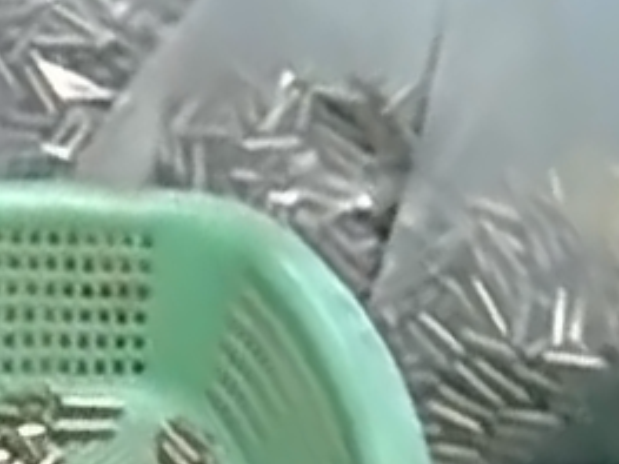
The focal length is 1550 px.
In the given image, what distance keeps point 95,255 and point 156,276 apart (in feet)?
0.072

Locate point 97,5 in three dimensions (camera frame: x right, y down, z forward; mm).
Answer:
(-88, -95, 659)

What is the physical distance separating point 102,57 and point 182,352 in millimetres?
159

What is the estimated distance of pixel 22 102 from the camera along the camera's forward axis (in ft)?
2.144

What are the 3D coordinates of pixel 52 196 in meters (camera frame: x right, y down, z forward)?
(-0.085, -0.012, 0.531)

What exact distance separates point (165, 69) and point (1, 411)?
0.433 ft

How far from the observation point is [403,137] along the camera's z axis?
1.894 feet

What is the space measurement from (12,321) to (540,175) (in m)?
0.192

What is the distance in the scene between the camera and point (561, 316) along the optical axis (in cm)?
49.6

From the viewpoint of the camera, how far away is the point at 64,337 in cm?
54.2

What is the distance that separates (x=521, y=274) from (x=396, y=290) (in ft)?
0.152

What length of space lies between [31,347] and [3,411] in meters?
0.026

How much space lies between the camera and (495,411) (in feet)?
1.669

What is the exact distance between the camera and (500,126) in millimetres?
559

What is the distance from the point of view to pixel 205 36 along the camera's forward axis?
556mm

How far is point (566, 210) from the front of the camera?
535 millimetres

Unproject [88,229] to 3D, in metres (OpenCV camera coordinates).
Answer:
(-0.074, -0.001, 0.534)

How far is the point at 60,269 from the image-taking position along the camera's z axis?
1.758ft
